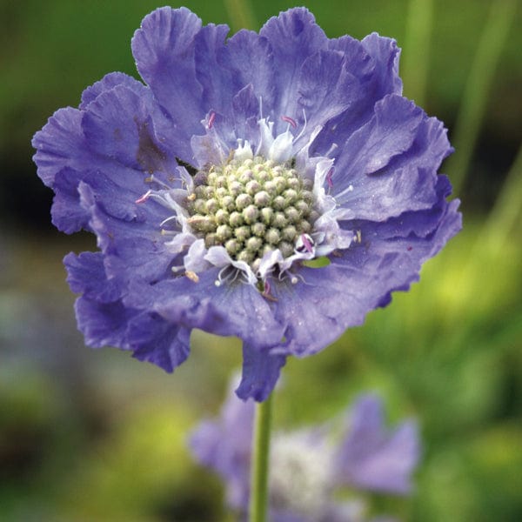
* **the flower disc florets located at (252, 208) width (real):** 21 millimeters
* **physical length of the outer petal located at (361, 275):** 35 millimeters
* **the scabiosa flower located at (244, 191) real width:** 64 millimeters
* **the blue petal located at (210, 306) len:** 24 millimeters
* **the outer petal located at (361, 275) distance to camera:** 206 millimeters
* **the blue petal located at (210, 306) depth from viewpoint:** 194 millimeters
